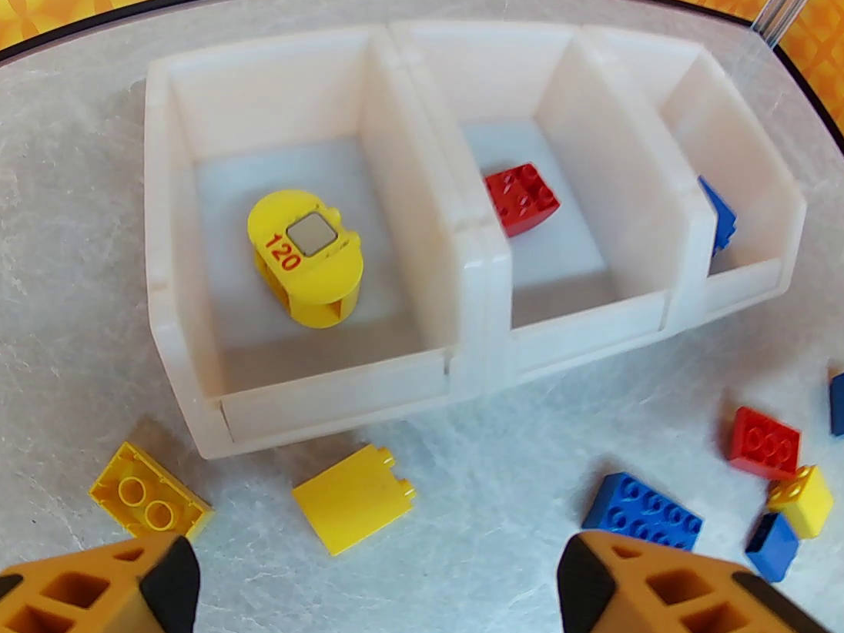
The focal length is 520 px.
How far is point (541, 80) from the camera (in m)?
0.28
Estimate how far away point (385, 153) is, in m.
0.25
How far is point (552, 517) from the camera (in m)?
0.22
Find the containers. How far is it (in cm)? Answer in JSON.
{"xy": [468, 249], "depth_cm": 18.6}
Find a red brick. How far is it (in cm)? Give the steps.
Location: (520, 197)
Endpoints: (511, 167), (536, 226)
Size in the image = √((536 − 511)² + (226 − 167)²) = 64 px
Actual size ≈ 3.5 cm
Depth = focal length × actual size / size in the image = 520 × 3.5 / 64 = 28.4 cm
